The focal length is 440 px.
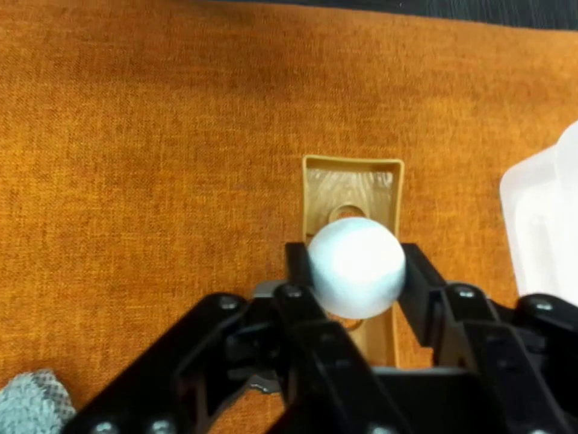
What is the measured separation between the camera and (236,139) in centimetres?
32.4

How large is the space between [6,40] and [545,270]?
0.403 m

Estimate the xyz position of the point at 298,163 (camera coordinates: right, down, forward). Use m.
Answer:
(0.007, -0.040, 0.331)

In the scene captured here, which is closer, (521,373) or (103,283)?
(521,373)

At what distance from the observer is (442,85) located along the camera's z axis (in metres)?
0.371

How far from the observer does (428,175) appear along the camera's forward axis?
0.349 m

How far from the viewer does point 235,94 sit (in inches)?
13.03

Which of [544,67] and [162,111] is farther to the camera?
[544,67]

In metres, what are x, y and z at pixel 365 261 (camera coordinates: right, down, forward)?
(0.026, 0.015, 0.151)

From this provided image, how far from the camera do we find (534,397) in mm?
79

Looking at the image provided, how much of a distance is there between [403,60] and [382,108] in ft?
0.166

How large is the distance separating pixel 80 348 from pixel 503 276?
0.308 m

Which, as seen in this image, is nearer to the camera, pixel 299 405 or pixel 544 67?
pixel 299 405

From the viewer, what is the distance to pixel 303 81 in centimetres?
34.5

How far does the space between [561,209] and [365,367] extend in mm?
253

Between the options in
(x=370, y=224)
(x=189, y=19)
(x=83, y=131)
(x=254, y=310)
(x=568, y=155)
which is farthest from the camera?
(x=189, y=19)

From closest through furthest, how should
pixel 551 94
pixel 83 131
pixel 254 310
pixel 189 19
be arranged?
pixel 254 310 < pixel 83 131 < pixel 189 19 < pixel 551 94

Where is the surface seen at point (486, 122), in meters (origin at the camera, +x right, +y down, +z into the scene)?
(0.163, -0.078, 0.370)

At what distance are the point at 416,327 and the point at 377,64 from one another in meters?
0.268

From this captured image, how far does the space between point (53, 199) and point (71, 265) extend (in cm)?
4.5

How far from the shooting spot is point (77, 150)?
0.297 m

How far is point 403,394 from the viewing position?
9.0 cm

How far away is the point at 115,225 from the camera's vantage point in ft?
0.967
